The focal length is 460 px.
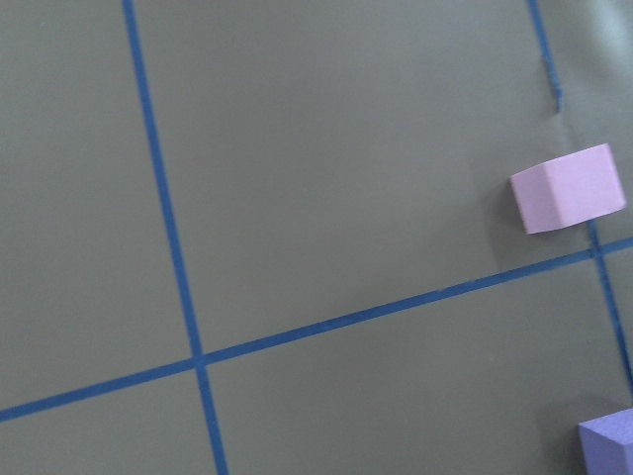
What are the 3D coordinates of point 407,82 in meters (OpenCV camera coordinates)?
(0.083, -0.145, 0.422)

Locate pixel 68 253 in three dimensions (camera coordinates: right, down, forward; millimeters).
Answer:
(-218, 12, 403)

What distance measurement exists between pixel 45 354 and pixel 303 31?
0.367 metres

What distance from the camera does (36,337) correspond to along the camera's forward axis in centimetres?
39.8

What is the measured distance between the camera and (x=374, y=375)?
40.8cm

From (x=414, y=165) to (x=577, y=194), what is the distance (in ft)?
0.440

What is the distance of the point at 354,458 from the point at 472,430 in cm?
10.8

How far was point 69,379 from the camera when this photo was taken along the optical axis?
398mm

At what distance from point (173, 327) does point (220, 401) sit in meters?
0.076

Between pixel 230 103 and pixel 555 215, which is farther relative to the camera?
pixel 230 103

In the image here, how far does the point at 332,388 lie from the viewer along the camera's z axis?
16.01 inches

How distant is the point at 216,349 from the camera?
404 mm

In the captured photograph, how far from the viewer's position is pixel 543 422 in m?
0.412

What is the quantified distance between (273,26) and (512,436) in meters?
0.429

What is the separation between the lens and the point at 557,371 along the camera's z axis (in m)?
0.415

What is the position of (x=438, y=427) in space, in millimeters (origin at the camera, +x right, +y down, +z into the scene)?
(108, 167, 409)

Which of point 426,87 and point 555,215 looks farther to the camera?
point 426,87

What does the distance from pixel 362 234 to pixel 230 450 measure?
0.222 meters

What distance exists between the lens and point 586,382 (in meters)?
0.415

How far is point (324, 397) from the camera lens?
40.6 centimetres
